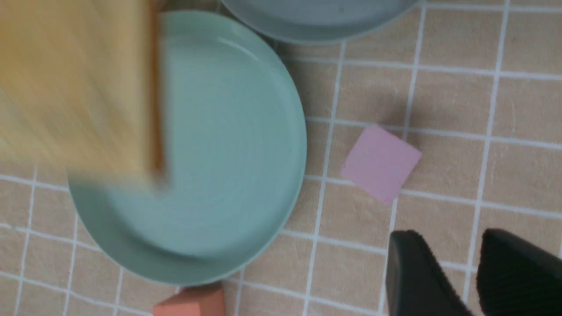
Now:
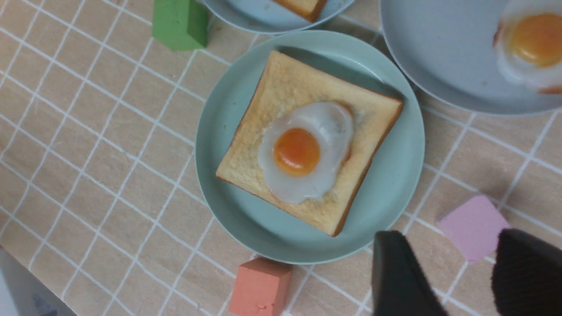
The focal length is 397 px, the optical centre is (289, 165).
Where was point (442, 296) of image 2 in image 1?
[384, 252]
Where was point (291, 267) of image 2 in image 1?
[221, 285]
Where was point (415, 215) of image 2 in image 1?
[324, 176]
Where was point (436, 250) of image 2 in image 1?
[359, 205]
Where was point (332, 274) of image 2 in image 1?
[263, 275]
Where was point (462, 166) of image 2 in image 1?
[352, 104]
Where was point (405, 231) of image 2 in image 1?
[320, 198]
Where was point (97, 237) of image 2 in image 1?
out of view
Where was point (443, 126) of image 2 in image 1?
[318, 71]
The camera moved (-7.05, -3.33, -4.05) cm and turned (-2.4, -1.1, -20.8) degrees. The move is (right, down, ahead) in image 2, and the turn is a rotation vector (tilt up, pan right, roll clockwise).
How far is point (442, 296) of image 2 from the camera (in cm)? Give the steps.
Match in image 1: (384, 252)
Lens distortion: small
With the camera's turn undone = (384, 252) rotated by (2.4, 1.1, 20.8) degrees = (357, 265)
Parallax in x = 357 - 442 = -85 px
Pixels from centre = 357 - 289 = 68 px
Depth = (focal length * move right - pixels from centre * move ahead) / parallax = (397 * (-7.05) - 68 * (-4.05)) / (-85) = (-2798.85 - (-275.4)) / (-85) = -2523.45 / (-85) = 29.7 cm
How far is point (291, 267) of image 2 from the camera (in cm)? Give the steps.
Match in image 1: (221, 285)
Lens distortion: small
With the camera's turn undone = (221, 285) rotated by (2.4, 1.1, 20.8) degrees = (195, 237)
Parallax in x = 195 - 291 = -96 px
Pixels from centre = 195 - 289 = -94 px
Depth = (focal length * move right - pixels from centre * move ahead) / parallax = (397 * (-7.05) - (-94) * (-4.05)) / (-96) = (-2798.85 - 380.7) / (-96) = -3179.55 / (-96) = 33.1 cm
